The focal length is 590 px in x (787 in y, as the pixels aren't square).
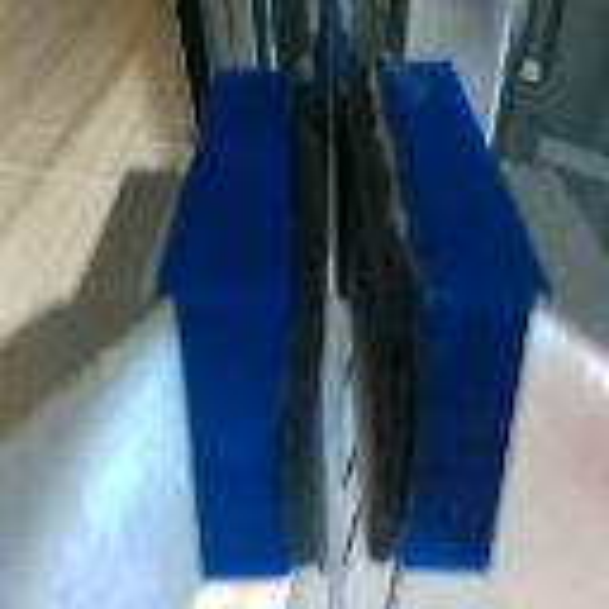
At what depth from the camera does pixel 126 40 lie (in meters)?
0.195

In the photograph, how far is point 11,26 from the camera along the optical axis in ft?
0.503

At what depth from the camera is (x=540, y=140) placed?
0.254m

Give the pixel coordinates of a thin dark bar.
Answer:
(335,359)

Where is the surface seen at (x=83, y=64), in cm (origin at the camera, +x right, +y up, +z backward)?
(-6.7, 5.4, -17.9)

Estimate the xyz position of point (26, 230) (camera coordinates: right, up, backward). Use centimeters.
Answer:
(-8.0, 1.5, -16.9)

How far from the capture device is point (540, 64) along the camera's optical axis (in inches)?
10.68

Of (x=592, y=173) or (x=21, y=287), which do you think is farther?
(x=592, y=173)

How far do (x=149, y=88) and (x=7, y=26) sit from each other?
62mm

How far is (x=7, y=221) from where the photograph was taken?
16.3 centimetres

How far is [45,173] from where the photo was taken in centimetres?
17.3

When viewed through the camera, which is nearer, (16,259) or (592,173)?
(16,259)

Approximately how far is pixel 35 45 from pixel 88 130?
0.028 meters

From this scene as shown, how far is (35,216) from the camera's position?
0.172 meters

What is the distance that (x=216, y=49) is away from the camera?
0.215 metres

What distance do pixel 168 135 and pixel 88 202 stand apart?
46 mm

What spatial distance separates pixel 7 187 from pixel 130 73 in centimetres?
5.7
